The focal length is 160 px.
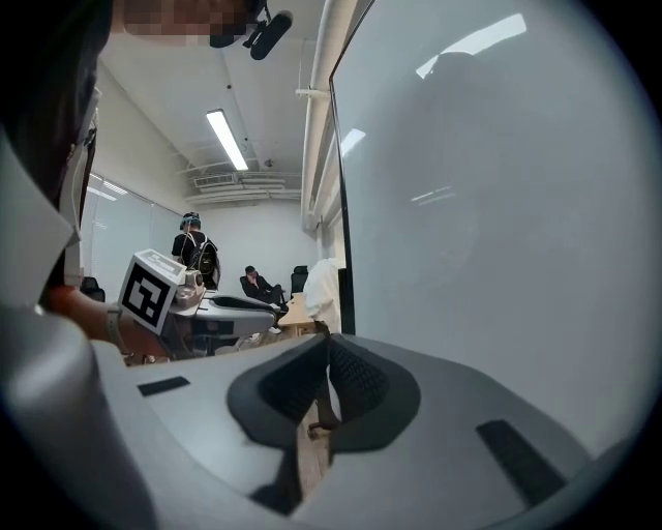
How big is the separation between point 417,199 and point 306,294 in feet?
3.033

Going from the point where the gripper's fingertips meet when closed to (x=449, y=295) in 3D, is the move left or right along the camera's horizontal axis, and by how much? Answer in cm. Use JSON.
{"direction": "right", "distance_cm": 11.0}

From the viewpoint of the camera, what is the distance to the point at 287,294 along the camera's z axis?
3.322 meters

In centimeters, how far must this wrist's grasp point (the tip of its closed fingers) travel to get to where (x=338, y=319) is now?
86.2

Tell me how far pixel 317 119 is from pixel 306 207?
1.495m

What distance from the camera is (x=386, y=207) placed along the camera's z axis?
19.1 centimetres

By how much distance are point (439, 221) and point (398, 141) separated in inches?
4.42

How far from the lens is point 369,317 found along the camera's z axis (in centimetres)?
24.0

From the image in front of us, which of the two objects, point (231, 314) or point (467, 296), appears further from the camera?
point (231, 314)

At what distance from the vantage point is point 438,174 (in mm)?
117

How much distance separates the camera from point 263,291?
2.845m

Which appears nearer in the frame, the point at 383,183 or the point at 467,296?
the point at 467,296

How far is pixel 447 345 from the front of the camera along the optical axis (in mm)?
114

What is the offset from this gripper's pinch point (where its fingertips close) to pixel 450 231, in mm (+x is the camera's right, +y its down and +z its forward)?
(108, -77, 7)

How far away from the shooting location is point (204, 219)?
307.2 centimetres

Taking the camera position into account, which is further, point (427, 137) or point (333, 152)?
point (333, 152)

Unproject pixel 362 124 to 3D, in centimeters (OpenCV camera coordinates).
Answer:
(5.3, -22.9, 21.6)

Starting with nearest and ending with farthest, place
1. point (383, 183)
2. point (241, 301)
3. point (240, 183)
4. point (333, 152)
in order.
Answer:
point (383, 183) < point (241, 301) < point (333, 152) < point (240, 183)

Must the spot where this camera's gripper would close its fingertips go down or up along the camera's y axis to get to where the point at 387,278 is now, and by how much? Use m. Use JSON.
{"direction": "up", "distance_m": 0.027}

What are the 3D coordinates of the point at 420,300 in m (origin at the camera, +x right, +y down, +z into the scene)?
(0.093, 0.043, 0.148)

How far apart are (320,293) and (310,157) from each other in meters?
1.029

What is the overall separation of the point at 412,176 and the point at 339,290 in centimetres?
24.0

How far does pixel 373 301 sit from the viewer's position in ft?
0.750

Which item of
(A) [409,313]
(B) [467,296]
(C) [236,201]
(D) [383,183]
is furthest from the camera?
(C) [236,201]

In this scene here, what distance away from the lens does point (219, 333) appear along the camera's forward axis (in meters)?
0.154

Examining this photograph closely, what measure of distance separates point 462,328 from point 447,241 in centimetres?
7.6

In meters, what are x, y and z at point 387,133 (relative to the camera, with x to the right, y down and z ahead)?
(0.074, -0.167, 0.168)
